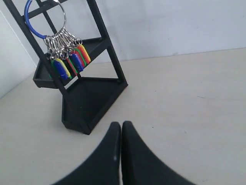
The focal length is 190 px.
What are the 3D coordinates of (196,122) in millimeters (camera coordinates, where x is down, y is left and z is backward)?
(85, -165, -426)

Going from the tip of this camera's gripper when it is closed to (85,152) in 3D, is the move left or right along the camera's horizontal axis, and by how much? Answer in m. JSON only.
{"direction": "left", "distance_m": 0.091}

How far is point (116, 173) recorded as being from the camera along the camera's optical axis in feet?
0.219

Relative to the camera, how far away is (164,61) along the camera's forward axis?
69.9 centimetres

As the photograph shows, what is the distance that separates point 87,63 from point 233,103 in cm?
35.0

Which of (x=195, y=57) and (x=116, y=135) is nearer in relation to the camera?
(x=116, y=135)

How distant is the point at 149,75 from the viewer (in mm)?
658

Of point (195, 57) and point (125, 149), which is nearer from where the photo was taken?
point (125, 149)

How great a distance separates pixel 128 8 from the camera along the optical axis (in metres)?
0.670

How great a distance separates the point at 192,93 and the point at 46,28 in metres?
0.739

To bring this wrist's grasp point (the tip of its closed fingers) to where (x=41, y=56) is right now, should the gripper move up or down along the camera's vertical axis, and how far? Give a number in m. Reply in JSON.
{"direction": "up", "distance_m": 0.091}

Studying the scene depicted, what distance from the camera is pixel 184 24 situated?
62.6cm

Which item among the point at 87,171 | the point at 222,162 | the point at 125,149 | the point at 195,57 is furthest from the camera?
the point at 195,57

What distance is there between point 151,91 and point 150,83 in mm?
45

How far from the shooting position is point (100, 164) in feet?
0.235

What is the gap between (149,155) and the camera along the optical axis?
79 millimetres

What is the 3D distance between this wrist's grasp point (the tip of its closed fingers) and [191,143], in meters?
0.315

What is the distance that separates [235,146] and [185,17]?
0.419 m

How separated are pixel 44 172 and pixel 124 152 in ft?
1.480

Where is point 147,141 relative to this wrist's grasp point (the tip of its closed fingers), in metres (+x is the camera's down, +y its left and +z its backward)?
(0.096, -0.058, -0.309)

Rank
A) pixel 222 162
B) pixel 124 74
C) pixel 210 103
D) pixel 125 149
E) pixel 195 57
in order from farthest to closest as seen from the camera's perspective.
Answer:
1. pixel 124 74
2. pixel 195 57
3. pixel 210 103
4. pixel 222 162
5. pixel 125 149

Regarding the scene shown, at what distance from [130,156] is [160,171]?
16 mm

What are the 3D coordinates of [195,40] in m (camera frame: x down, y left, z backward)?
(-0.149, -0.246, -0.643)

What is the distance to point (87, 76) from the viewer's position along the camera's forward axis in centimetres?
82.1

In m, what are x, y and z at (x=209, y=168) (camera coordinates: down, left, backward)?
(0.147, -0.153, -0.336)

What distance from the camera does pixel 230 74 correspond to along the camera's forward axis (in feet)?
1.705
